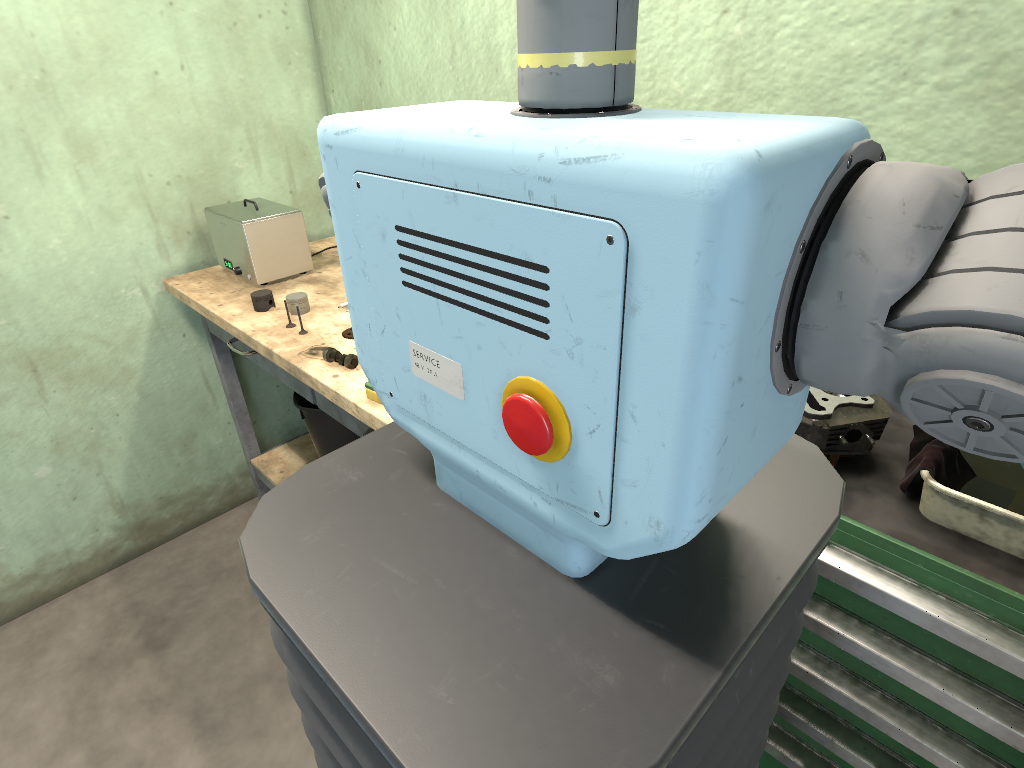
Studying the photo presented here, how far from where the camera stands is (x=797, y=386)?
0.958ft

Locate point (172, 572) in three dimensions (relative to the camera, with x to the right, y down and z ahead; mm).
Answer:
(-1117, 620, 1953)

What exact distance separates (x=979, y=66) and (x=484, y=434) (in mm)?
927

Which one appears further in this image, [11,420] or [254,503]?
[254,503]

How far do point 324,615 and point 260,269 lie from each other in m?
1.507

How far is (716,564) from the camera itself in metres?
0.359

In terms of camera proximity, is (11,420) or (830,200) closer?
(830,200)

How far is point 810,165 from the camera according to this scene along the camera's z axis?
0.711 feet

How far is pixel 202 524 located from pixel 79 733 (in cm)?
75.3

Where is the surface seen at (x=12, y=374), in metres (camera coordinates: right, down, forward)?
(-1.354, -0.026, 1.609)

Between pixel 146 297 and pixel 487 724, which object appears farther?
pixel 146 297

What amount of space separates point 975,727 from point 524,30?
2.836ft

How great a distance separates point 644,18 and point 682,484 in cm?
113.8

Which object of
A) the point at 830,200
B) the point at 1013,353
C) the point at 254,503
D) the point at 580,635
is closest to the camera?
the point at 1013,353

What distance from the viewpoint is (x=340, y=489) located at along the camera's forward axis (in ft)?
1.421

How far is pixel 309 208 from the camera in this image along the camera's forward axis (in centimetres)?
204.8

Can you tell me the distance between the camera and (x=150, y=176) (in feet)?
5.527

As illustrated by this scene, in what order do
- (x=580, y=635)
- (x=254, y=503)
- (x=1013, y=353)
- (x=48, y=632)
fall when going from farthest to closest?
(x=254, y=503) → (x=48, y=632) → (x=580, y=635) → (x=1013, y=353)

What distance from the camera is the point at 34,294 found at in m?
1.585

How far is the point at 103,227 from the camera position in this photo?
5.398 ft

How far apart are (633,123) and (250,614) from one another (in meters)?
1.930

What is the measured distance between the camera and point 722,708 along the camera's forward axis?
35.3cm

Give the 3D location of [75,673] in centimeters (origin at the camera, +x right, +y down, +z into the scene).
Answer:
(-120.8, 80.1, 164.2)
